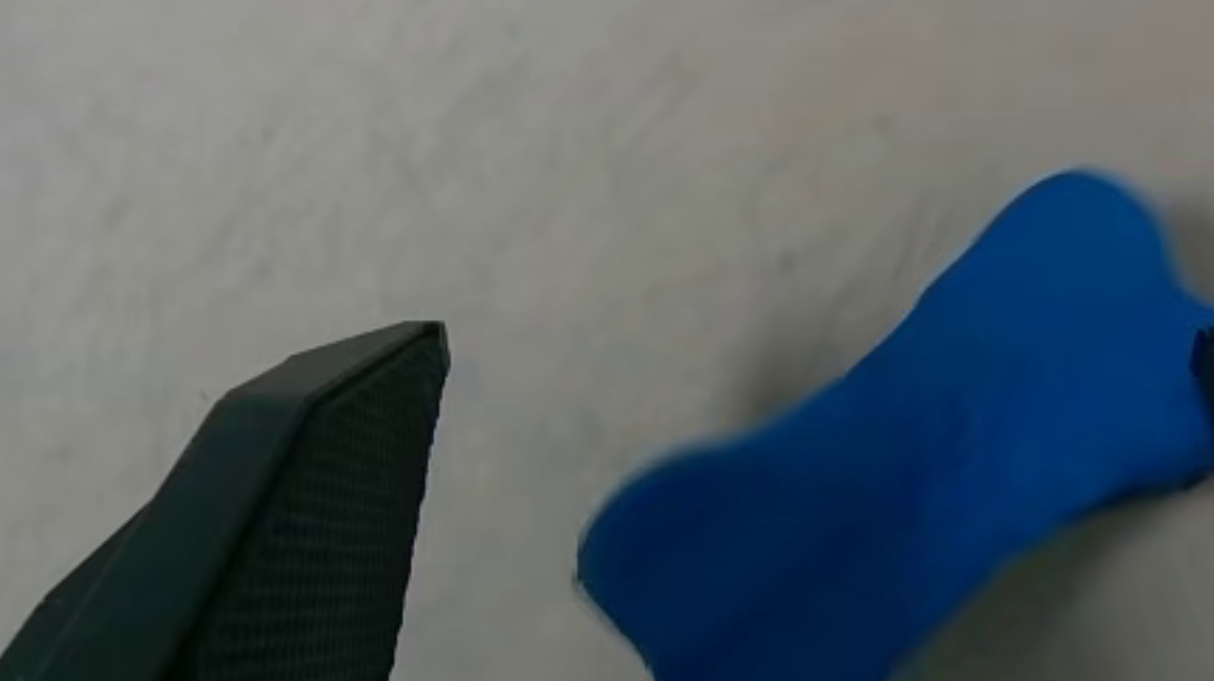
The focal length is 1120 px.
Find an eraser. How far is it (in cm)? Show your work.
Position in the image: (919, 468)
Edges: (651, 673), (1185, 282)
Apparent span = sqrt((1185 - 651)^2 + (673 - 282)^2) = 662 px
Physical span: about 7.3 cm
Depth = focal length * physical span / apparent span = 1120 * 7.3 / 662 = 12.4 cm
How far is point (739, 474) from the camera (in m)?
0.128
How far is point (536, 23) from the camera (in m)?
0.174
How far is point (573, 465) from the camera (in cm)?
13.8
